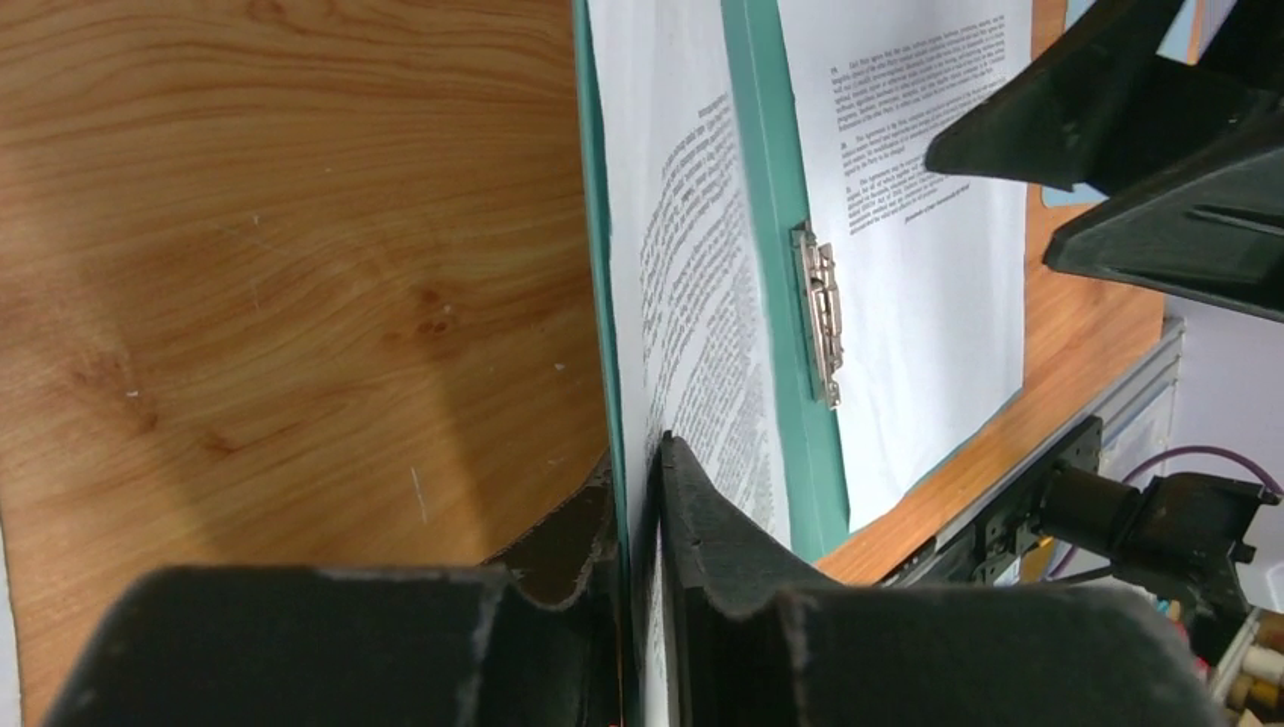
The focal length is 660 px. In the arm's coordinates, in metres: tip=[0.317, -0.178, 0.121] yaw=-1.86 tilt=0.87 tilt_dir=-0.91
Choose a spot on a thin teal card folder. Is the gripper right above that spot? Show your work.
Thin teal card folder: at (756, 41)
Where the gripper would land: (474, 360)
Gap right in the picture ≈ 0.126 m
Gap up in the picture ≈ 0.126 m
Picture right, in the arm's axes = (cos(yaw), sin(yaw)) = (cos(-1.86), sin(-1.86)) = (-0.285, -0.958)
Picture up, in the arm's axes = (-sin(yaw), cos(yaw)) = (0.958, -0.285)
Move = gap right × picture right + gap up × picture up = 0.126 × (-0.285, -0.958) + 0.126 × (0.958, -0.285) = (0.085, -0.157) m
Goal = tip + move = (0.317, -0.178) + (0.085, -0.157) = (0.402, -0.335) m
Length of the move = √(0.085² + (-0.157)²) = 0.179 m
Lined up (within 0.02 m)? 0.179 ≥ 0.02, so no
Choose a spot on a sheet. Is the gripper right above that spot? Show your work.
Sheet: at (898, 61)
Where the gripper would land: (474, 360)
Gap right in the picture ≈ 0.229 m
Gap up in the picture ≈ 0.134 m
Picture right, in the arm's axes = (cos(yaw), sin(yaw)) = (cos(-1.86), sin(-1.86)) = (-0.285, -0.958)
Picture up, in the arm's axes = (-sin(yaw), cos(yaw)) = (0.958, -0.285)
Move = gap right × picture right + gap up × picture up = 0.229 × (-0.285, -0.958) + 0.134 × (0.958, -0.285) = (0.063, -0.258) m
Goal = tip + move = (0.317, -0.178) + (0.063, -0.258) = (0.380, -0.436) m
Length of the move = √(0.063² + (-0.258)²) = 0.266 m
Lined up (within 0.02 m)? 0.266 ≥ 0.02, so no
